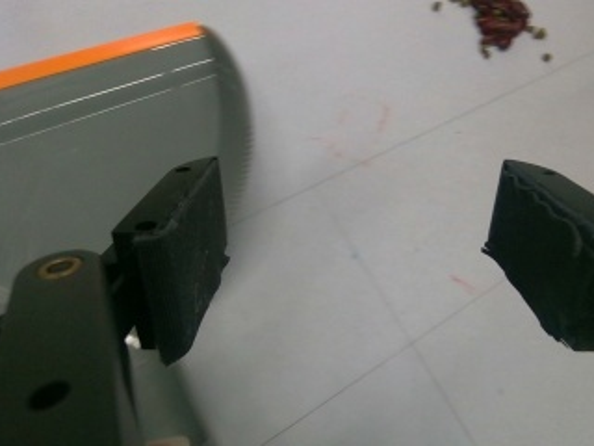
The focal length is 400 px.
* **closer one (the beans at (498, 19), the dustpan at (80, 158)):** dustpan
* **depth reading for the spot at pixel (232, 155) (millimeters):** 213
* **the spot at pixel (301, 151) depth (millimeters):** 218
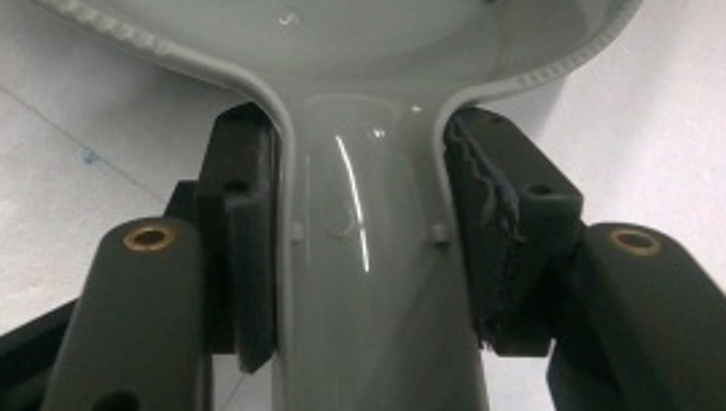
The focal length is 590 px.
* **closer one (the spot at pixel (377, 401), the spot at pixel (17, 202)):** spot at pixel (377, 401)
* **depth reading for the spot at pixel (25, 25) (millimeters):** 115
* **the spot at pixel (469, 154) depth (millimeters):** 93
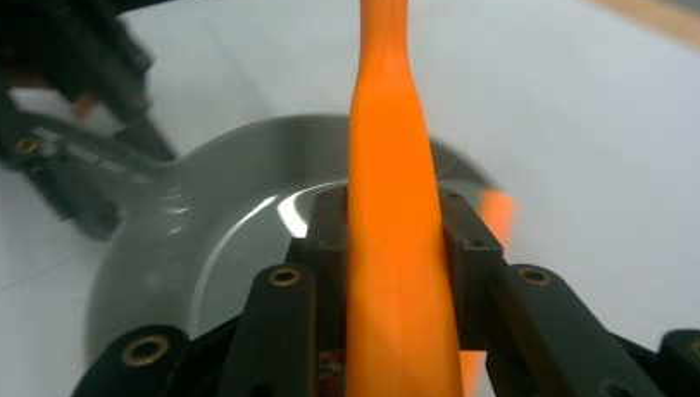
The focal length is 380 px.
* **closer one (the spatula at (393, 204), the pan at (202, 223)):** spatula
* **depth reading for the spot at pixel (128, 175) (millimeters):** 179
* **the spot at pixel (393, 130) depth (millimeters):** 107
